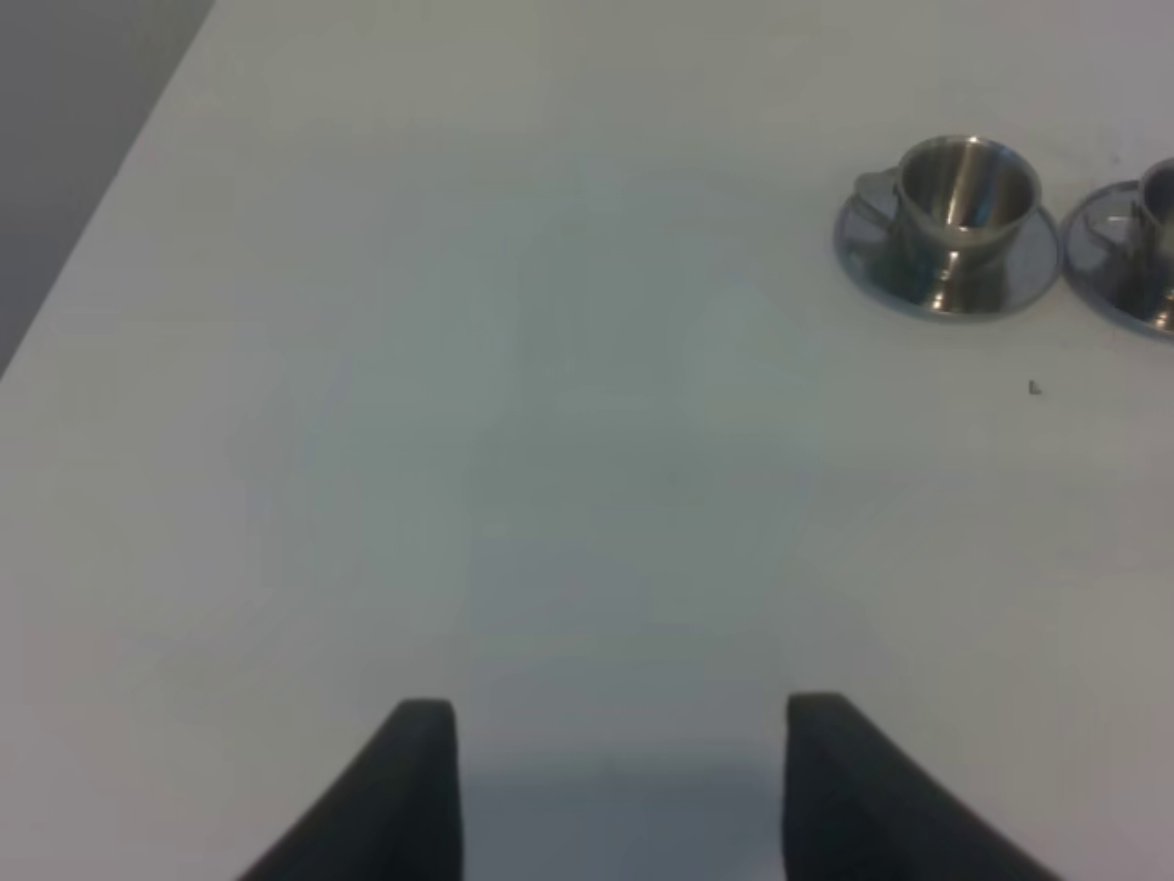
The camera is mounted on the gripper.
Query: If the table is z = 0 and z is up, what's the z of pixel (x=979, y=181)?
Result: About 2.4 centimeters
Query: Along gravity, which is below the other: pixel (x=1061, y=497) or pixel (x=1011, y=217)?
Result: Pixel (x=1061, y=497)
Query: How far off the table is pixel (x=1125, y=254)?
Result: About 1.9 centimeters
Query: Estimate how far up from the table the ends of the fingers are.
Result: About 17.0 centimeters
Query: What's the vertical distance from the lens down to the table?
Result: About 29.0 centimeters
